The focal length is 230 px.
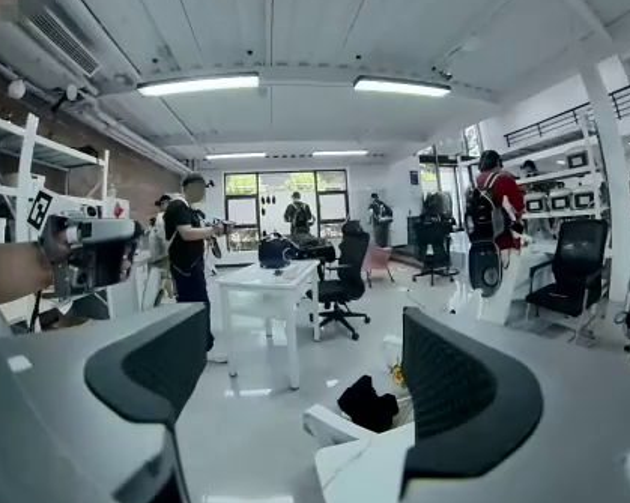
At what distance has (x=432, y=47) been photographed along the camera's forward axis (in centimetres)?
166.3

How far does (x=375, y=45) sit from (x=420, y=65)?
73.8 centimetres

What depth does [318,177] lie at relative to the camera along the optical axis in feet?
15.650

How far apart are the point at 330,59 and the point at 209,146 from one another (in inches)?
123.18

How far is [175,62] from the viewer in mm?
1579

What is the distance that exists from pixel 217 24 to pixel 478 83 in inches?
137.14

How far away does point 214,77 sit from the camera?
60.63 inches

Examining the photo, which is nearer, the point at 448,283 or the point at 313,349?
the point at 313,349

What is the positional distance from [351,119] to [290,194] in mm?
2009

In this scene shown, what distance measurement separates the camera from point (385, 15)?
126.7 centimetres

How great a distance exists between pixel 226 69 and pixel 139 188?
294.8cm

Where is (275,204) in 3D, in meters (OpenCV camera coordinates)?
(-0.839, -0.986, 4.722)

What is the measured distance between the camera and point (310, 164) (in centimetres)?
468.7

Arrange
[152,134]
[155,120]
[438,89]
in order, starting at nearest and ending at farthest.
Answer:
[438,89] < [155,120] < [152,134]

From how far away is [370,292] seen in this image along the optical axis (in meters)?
3.633

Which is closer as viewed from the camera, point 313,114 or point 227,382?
point 227,382

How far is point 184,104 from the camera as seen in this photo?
8.118 feet

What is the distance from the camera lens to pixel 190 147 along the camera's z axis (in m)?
3.925

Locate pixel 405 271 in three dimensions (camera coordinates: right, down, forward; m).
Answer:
(1.874, 0.448, 4.685)

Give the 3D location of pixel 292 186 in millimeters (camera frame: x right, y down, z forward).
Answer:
(-483, -1385, 4712)

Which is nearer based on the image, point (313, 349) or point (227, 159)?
point (313, 349)

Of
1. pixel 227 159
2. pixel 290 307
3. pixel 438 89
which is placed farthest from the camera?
pixel 227 159

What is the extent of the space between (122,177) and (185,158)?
178.4 centimetres
